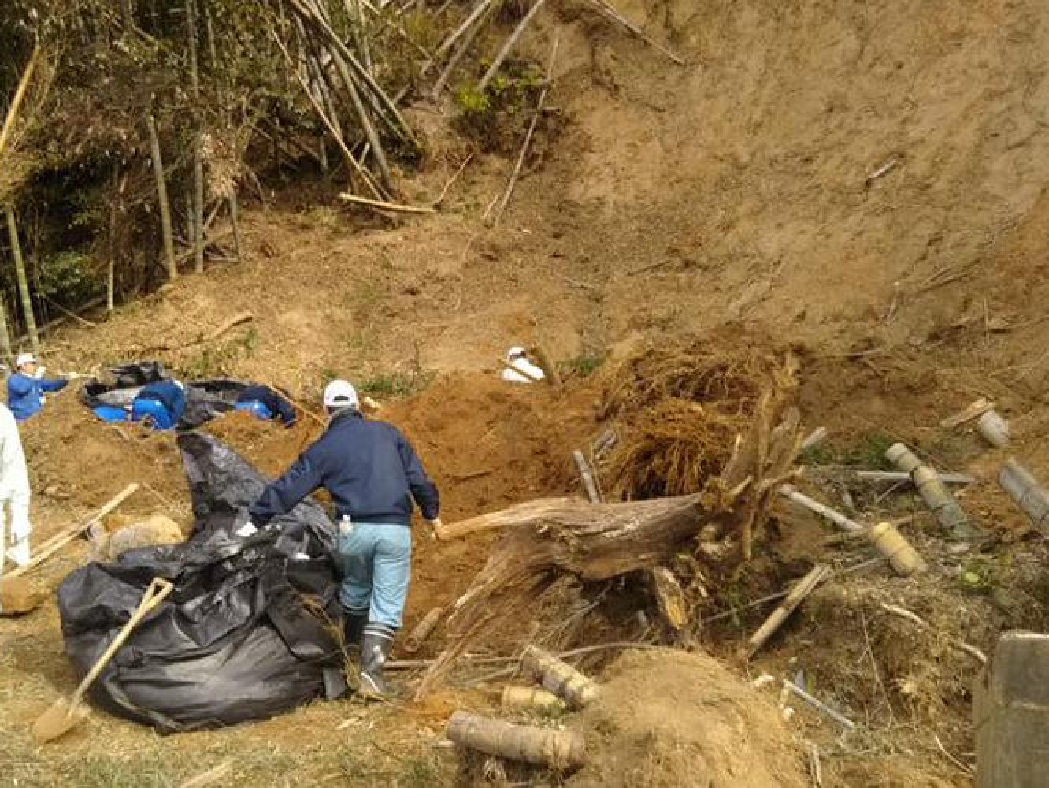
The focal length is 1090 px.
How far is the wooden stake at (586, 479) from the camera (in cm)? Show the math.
Edges: (578, 449), (596, 503)
Real size ≈ 31.2 cm
Apparent size = √((596 − 578)² + (503 − 449)²) = 57 px
Depth = focal length × real size / apparent size = 1090 × 31.2 / 57 = 596.6 cm
